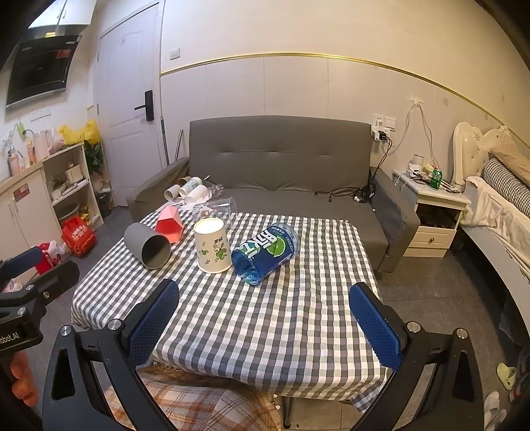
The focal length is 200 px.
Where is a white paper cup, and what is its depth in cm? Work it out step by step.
Pixel: (212, 246)
Edges: (209, 217), (216, 272)
Apparent size = √((216 − 209)² + (272 − 217)²) = 55 px
True size ≈ 10.0 cm
Depth = focal length × true size ÷ apparent size = 200 × 10.0 ÷ 55 = 36.4 cm
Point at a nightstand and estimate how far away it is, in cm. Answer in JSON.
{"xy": [440, 231], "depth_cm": 95.0}
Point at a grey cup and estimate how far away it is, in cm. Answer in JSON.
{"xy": [149, 247], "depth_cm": 38.6}
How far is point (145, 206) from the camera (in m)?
0.958
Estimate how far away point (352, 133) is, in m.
1.042
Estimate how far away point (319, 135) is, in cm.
108.8
